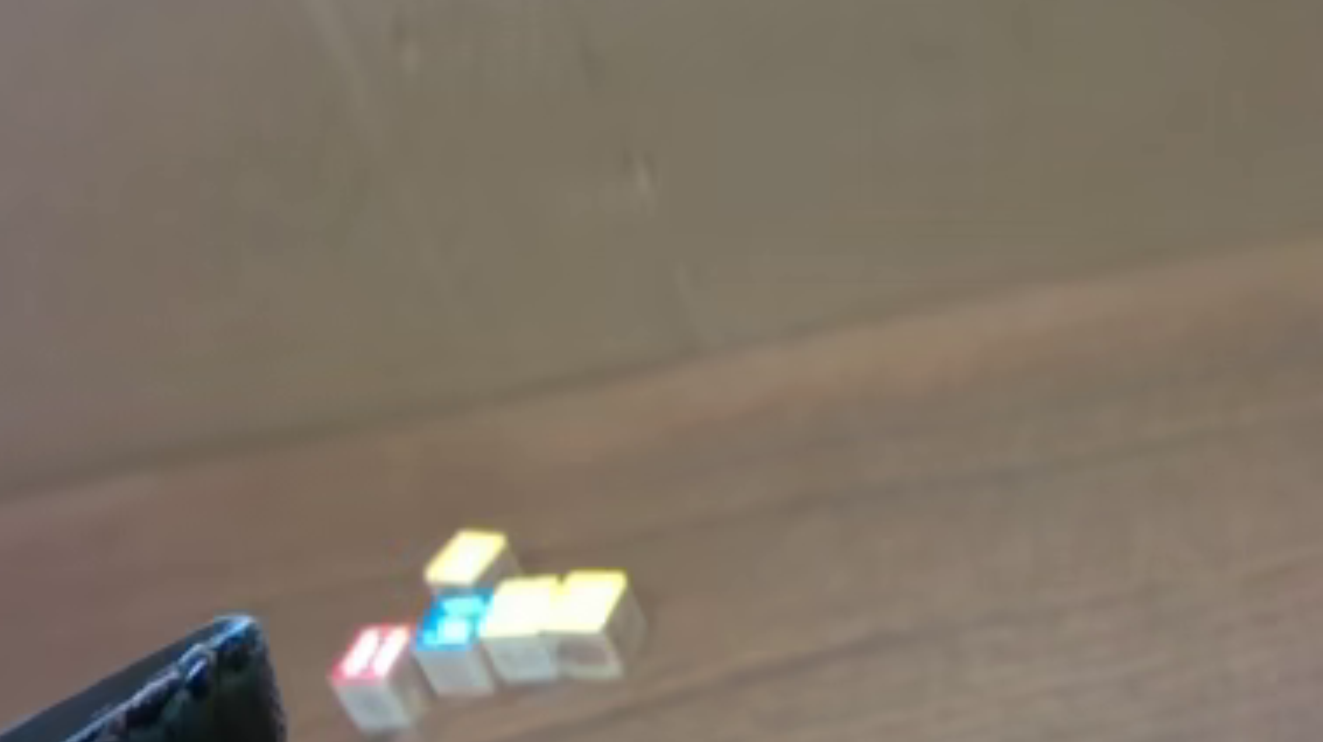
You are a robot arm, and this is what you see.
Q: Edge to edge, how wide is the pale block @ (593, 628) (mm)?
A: ~40 millimeters.
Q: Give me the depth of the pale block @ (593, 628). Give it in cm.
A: ~47 centimeters.
